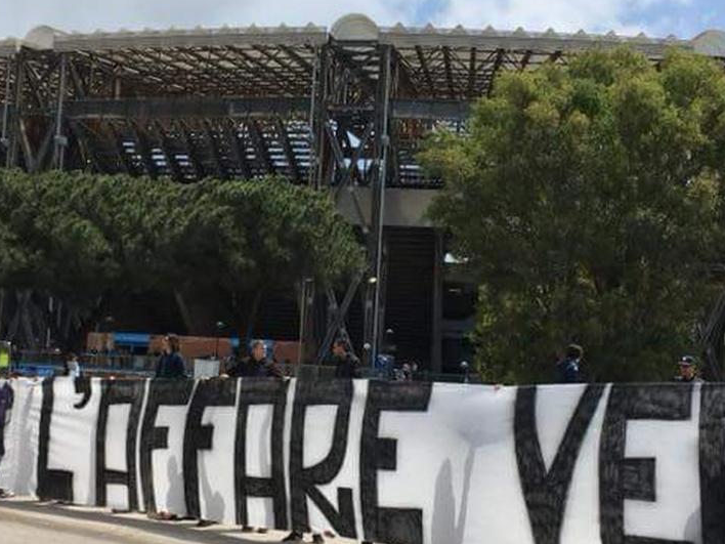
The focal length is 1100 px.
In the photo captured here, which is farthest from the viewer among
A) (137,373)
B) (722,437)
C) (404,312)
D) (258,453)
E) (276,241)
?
(404,312)

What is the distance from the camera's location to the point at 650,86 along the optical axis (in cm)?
2023

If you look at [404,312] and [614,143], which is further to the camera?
[404,312]

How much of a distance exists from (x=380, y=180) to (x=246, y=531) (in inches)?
1512

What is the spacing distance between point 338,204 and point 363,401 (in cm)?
4157

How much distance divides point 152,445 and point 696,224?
11655 millimetres

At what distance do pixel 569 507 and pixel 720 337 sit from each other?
43.1 m

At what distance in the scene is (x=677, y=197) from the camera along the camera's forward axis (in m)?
19.9

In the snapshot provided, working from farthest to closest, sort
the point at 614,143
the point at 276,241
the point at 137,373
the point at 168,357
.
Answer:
the point at 276,241
the point at 137,373
the point at 614,143
the point at 168,357

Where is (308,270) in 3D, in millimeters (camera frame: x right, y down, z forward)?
(-2213, -34, 45294)

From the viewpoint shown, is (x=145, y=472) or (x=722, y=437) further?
(x=145, y=472)

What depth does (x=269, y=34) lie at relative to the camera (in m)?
46.4

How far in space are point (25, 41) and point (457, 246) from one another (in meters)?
35.9

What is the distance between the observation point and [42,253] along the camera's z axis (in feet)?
150

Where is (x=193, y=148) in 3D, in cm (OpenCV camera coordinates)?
(-916, -668, 5981)

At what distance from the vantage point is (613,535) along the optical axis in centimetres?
841

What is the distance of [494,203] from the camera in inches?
835

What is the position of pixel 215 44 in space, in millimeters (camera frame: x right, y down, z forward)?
(-6274, -9684, 47433)

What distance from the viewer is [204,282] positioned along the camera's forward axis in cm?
4593

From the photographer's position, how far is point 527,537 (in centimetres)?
890

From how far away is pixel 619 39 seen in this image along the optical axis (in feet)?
150

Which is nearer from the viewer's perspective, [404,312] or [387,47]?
[387,47]

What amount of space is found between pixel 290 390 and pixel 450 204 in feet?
38.7
